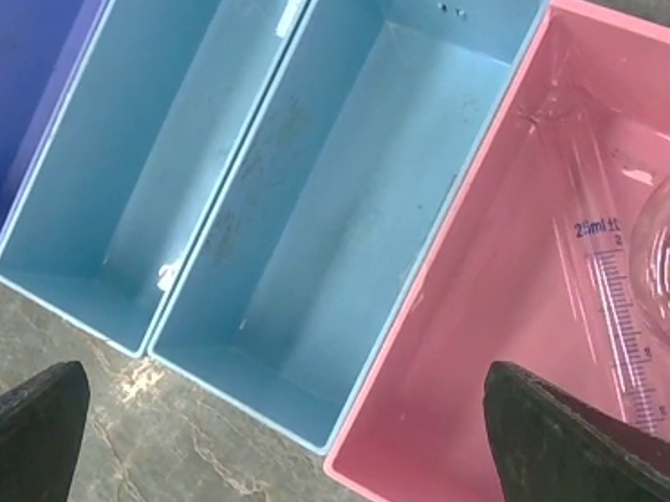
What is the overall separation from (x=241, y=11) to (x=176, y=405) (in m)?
0.183

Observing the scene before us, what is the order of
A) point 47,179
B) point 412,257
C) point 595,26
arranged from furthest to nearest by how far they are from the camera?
point 412,257
point 47,179
point 595,26

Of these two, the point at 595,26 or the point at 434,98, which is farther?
the point at 434,98

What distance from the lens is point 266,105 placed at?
0.245 metres

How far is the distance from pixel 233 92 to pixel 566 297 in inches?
6.65

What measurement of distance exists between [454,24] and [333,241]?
0.099 metres

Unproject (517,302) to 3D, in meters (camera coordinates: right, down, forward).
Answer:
(0.072, 0.021, 0.284)

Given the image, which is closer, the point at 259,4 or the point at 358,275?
the point at 358,275

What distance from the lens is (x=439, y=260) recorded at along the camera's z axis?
239 millimetres

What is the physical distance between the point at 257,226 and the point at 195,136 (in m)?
0.070

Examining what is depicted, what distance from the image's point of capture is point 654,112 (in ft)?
0.872

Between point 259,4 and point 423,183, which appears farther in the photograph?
point 259,4

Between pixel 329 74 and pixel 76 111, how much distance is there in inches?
3.91

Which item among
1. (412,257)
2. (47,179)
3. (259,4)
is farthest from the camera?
(259,4)

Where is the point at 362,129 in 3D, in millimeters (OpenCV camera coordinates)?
(11, -52, 307)

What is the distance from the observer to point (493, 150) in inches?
9.39

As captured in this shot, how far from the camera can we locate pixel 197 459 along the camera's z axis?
1.028 feet

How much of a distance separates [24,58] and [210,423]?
19.3 centimetres

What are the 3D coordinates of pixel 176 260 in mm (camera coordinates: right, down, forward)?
(-73, 5, 322)

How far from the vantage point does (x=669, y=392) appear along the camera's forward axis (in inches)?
10.50

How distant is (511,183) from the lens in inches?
11.40

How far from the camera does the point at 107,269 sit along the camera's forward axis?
329 millimetres

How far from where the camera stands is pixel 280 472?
30.3cm
